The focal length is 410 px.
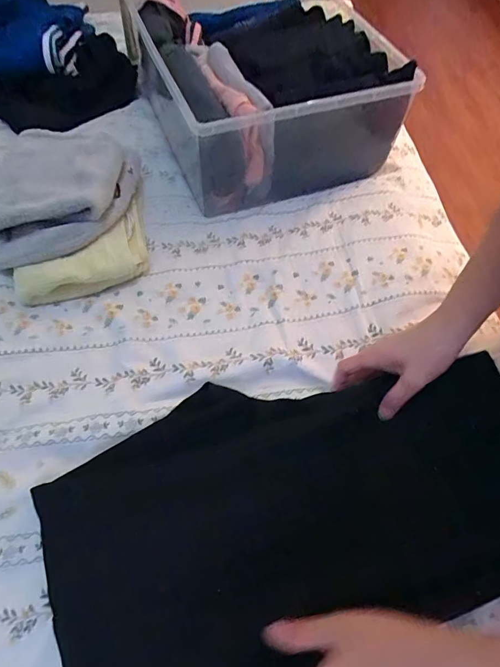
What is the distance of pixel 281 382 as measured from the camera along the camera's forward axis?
46.9 centimetres

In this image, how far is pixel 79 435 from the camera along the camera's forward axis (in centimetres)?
40.1

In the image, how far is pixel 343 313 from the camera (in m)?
0.53

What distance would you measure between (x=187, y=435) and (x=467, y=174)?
2131 mm

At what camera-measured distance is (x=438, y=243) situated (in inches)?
24.12

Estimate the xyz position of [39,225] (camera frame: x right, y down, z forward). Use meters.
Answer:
(-0.253, -0.127, 0.490)

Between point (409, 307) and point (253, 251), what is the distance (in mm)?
215

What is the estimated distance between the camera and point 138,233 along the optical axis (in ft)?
1.82

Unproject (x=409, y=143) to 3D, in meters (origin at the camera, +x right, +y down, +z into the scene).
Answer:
(0.269, -0.318, 0.757)

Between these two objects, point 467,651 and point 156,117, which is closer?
point 467,651

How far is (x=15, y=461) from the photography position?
0.38m

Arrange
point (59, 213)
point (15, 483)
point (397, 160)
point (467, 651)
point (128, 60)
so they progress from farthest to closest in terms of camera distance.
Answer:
point (128, 60) > point (397, 160) > point (59, 213) > point (15, 483) > point (467, 651)

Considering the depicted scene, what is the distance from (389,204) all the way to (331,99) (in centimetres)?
17.2

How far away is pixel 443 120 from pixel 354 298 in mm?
1831

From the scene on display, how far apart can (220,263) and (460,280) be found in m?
0.29

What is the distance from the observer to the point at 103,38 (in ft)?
2.67

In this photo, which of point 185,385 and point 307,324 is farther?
point 307,324

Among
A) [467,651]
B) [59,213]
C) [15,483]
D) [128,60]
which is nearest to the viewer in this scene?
[467,651]

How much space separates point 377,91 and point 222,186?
0.22m

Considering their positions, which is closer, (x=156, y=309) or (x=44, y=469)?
(x=44, y=469)

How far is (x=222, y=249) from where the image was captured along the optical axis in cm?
57.5

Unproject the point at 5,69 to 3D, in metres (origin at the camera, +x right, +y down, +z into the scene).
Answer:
(-0.428, -0.453, 0.740)

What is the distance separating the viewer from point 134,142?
26.88 inches
